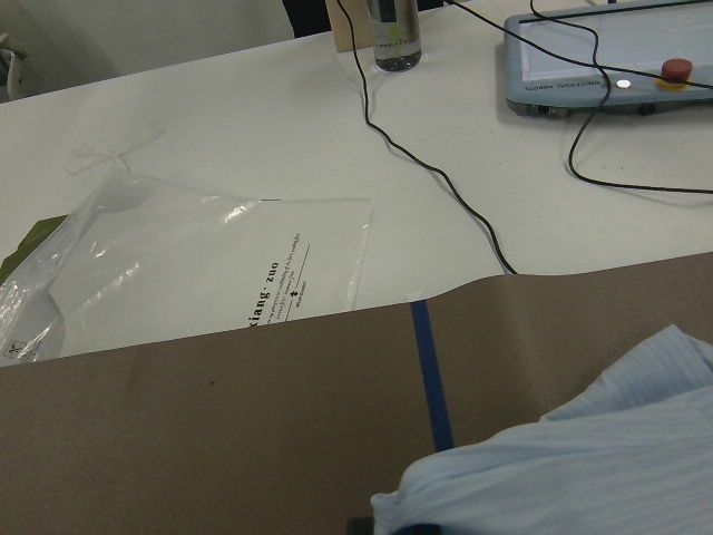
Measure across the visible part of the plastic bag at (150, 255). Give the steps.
True size ≈ 36.6 cm
Edge pixels: (8, 278), (369, 221)
Apparent size = √((369 − 8)² + (278 − 221)²) = 365 px
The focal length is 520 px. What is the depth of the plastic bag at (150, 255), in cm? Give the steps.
Distance = focal length × true size ÷ apparent size = 520 × 36.6 ÷ 365 = 52.1 cm
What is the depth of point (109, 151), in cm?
75.1
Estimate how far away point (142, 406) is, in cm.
32.1
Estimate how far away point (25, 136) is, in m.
0.836
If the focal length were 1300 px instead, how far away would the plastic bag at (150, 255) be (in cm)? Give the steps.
Distance = focal length × true size ÷ apparent size = 1300 × 36.6 ÷ 365 = 130.4 cm
